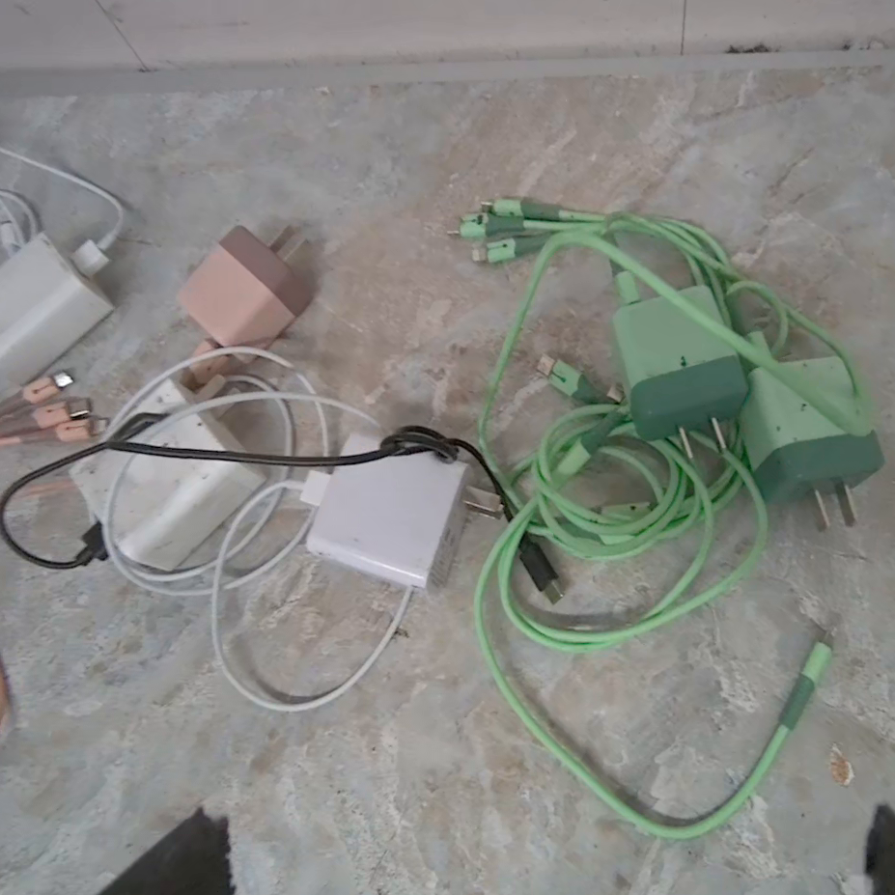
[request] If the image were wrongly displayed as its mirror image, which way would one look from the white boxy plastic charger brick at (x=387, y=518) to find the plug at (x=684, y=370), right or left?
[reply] Left.
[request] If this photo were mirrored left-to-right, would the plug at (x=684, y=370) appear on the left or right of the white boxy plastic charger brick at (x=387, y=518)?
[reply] Left.
